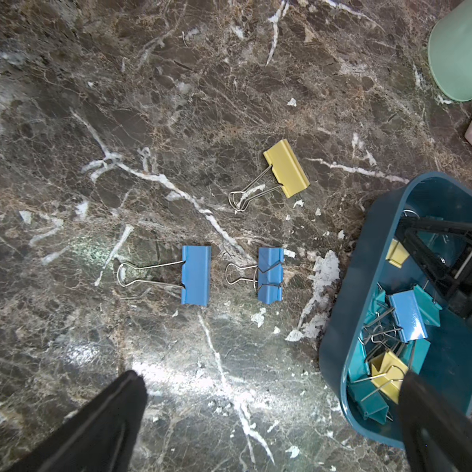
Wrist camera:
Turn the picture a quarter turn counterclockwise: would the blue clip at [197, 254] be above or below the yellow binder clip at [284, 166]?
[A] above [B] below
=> [B] below
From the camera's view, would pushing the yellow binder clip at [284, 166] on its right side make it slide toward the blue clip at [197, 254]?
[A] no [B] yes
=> [B] yes
